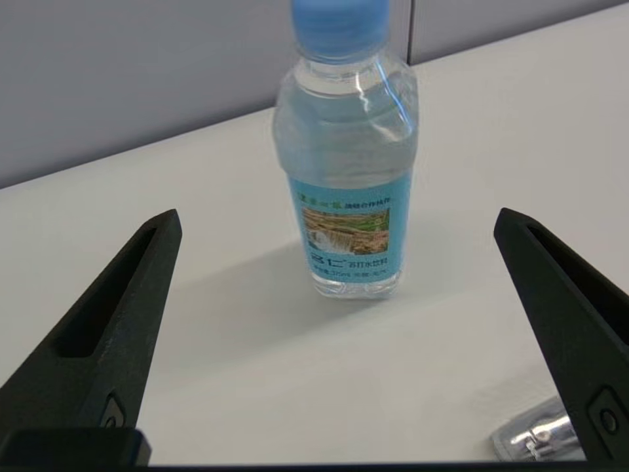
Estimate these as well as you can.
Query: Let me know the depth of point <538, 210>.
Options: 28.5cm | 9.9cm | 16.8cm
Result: 28.5cm
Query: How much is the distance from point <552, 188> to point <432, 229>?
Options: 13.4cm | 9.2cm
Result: 9.2cm
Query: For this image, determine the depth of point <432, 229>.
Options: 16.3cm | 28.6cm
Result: 28.6cm
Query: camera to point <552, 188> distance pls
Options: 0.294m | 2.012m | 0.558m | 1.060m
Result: 0.294m
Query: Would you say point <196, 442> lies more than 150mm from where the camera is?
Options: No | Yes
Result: Yes
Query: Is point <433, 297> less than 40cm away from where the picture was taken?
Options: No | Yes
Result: Yes
